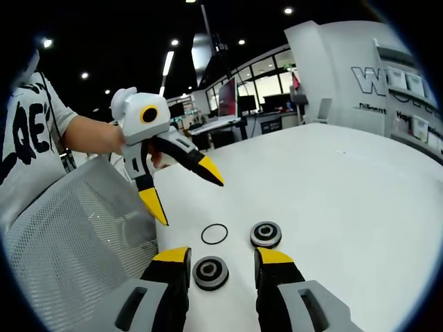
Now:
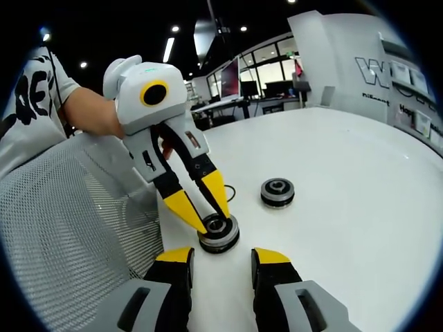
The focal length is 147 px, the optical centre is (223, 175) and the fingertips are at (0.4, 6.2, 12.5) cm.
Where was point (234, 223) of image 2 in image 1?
[223, 267]
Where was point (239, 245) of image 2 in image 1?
[229, 283]
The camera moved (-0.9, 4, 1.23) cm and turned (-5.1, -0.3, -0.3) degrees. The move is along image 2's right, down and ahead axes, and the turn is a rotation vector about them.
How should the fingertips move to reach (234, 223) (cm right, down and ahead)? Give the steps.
Same point in image 1: (223, 267)
Lens distortion: too large to triangulate
Depth by eye ≈ 13.7 cm
Right of the camera ≈ 1.1 cm
Down from the camera ≈ 4.7 cm
From the fingertips = (right, down, depth) - fingertips = (1.1, 4.7, 13.7) - (0.4, 6.2, 12.5) = (0.7, -1.5, 1.2) cm
Between the fingers? maybe
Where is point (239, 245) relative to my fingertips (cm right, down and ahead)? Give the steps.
Same point in image 1: (229, 283)
Lens distortion: too large to triangulate
Depth by eye ≈ 13.2 cm
Right of the camera ≈ 1.6 cm
Down from the camera ≈ 6.8 cm
From the fingertips = (right, down, depth) - fingertips = (1.6, 6.8, 13.2) - (0.4, 6.2, 12.5) = (1.2, 0.6, 0.7) cm
Between the fingers? maybe
